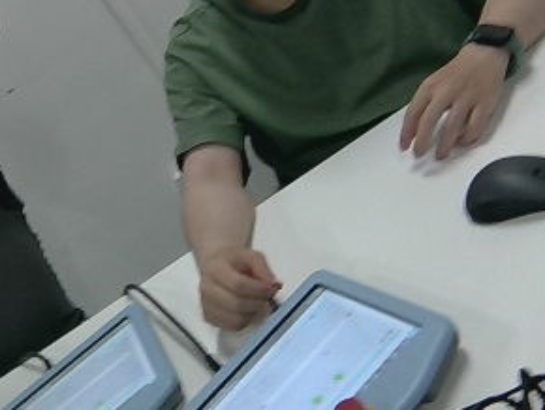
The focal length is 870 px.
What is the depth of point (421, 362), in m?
0.72
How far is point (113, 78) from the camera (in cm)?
236.3
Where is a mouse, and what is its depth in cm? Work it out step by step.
Position in the image: (519, 185)
Opposite edges: (511, 156), (524, 213)
Span in pixels = √((524 − 511)² + (213 − 156)²) = 58 px
Physical span ≈ 6.0 cm
Distance from the camera = focal length × physical span / span in pixels = 870 × 6.0 / 58 = 90.0 cm
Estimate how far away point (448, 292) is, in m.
0.82
